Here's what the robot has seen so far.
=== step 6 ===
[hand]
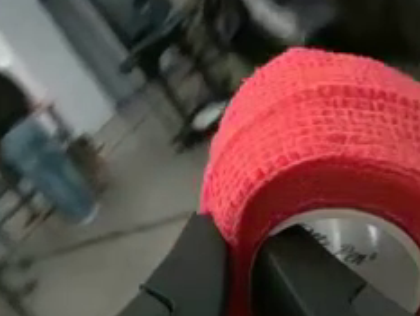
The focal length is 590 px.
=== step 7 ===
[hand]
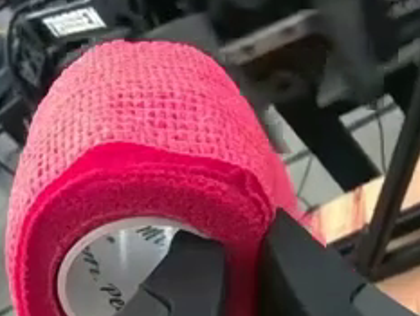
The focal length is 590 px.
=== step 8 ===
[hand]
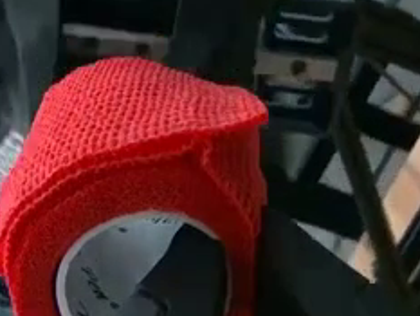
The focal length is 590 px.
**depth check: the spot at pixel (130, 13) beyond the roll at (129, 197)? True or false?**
True

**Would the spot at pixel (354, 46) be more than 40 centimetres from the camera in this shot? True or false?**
False

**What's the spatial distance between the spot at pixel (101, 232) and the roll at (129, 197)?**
Roughly 0.8 centimetres

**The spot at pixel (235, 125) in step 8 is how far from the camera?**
Roughly 9.6 centimetres

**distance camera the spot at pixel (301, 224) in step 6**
Roughly 9.4 centimetres

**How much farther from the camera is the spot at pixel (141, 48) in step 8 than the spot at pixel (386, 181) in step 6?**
13.6 centimetres

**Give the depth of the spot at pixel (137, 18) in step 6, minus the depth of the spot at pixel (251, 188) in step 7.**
453.6 centimetres

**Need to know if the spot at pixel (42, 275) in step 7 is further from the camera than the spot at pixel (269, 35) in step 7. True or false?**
False

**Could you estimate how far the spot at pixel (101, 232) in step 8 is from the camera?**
Roughly 9.5 centimetres

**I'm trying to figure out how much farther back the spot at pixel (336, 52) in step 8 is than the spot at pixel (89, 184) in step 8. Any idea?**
Roughly 14.1 centimetres

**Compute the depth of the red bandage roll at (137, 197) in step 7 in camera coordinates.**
Roughly 9.6 centimetres

